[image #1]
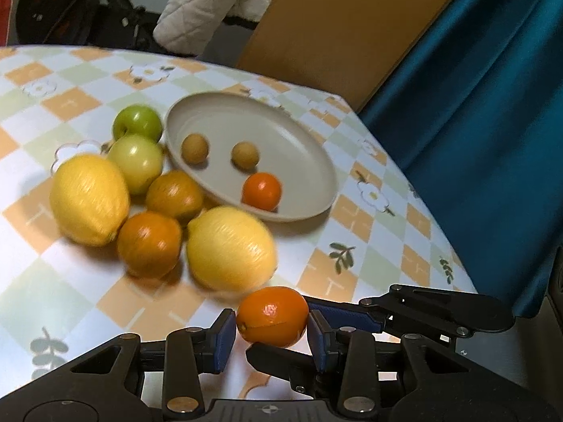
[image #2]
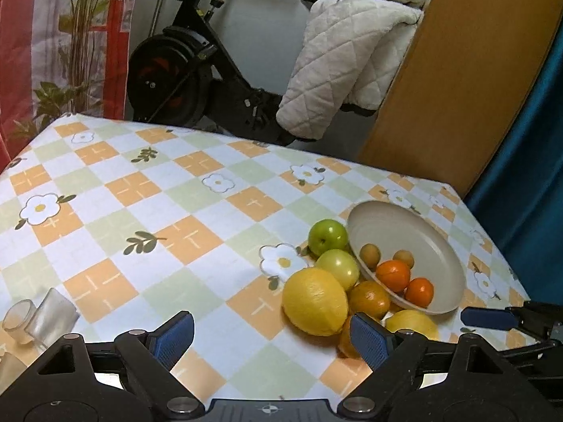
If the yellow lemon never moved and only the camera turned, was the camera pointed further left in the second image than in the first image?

yes

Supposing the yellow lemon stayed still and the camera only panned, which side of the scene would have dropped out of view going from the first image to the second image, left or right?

right

